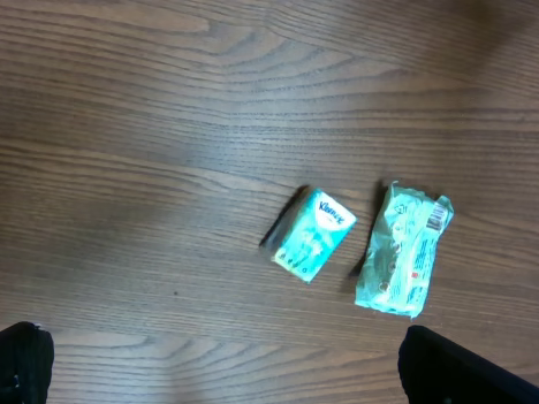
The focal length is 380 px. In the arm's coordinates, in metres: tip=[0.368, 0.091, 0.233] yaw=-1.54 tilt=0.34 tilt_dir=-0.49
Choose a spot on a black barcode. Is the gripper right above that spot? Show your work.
Black barcode: at (434, 223)
Going straight down, the gripper lands at: (175, 201)
Error right in the image ≈ 0.240 m
Error up in the image ≈ -0.022 m
Image right, in the arm's axes = (cos(yaw), sin(yaw)) = (cos(-1.54), sin(-1.54)) = (0.031, -1.000)
Image up, in the arm's axes = (-sin(yaw), cos(yaw)) = (1.000, 0.031)
Move = error right * image right + error up * image up = 0.240 * (0.031, -1.000) + (-0.022) * (1.000, 0.031) = (-0.015, -0.241) m
New position = tip + move = (0.368, 0.091) + (-0.015, -0.241) = (0.353, -0.150) m
Distance to move = sqrt((-0.015)^2 + (-0.241)^2) = 0.241 m
Lined up (within 0.02 m)? 0.241 >= 0.02, so no
